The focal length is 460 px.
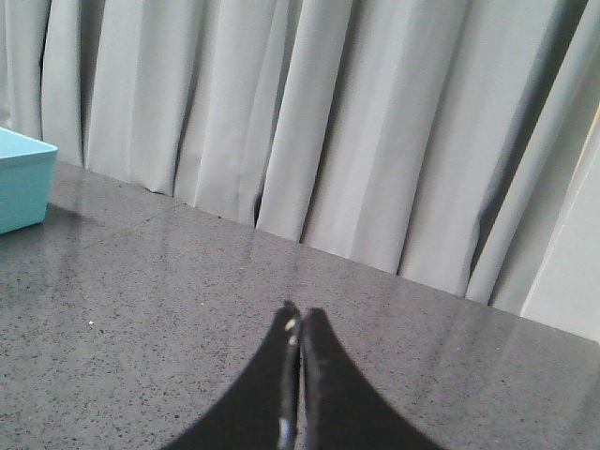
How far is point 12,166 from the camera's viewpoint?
534 millimetres

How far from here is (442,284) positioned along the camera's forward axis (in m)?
0.716

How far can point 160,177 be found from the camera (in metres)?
0.809

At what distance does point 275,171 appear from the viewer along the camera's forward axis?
724 mm

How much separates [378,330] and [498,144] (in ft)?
1.007

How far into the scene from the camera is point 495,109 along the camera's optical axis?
0.630 meters

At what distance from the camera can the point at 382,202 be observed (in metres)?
0.701

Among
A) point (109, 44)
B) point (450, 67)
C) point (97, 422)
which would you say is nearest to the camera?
point (97, 422)

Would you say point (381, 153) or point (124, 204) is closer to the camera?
point (381, 153)

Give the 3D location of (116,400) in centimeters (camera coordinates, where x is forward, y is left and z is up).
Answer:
(36.6, 14.8, -14.7)

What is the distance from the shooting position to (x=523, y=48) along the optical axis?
0.601 metres

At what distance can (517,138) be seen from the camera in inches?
25.36

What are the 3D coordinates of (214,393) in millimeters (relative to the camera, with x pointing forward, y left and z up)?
(399, 77, -154)

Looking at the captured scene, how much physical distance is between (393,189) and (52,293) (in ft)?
1.524

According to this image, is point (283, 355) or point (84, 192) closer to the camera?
point (283, 355)

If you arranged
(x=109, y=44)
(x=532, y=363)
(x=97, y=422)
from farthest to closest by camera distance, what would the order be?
(x=109, y=44), (x=532, y=363), (x=97, y=422)

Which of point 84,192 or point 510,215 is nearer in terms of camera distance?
point 510,215

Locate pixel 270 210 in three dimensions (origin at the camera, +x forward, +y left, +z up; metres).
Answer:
(0.753, 0.055, 0.008)

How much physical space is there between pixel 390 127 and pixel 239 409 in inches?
24.67

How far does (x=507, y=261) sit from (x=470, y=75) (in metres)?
0.277

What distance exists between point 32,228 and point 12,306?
18.0cm

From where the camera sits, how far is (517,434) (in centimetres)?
43.9

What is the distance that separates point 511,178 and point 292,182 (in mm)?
323
